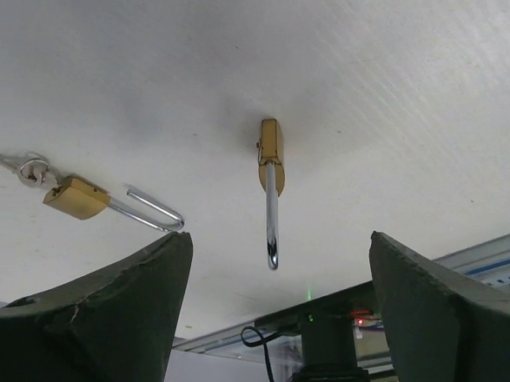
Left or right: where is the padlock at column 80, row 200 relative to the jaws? left
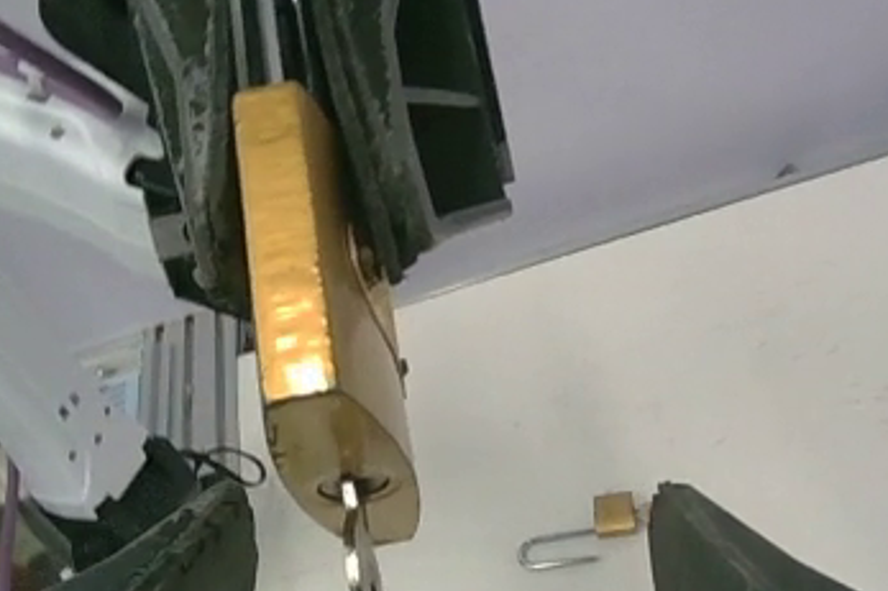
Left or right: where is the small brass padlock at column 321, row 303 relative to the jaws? left
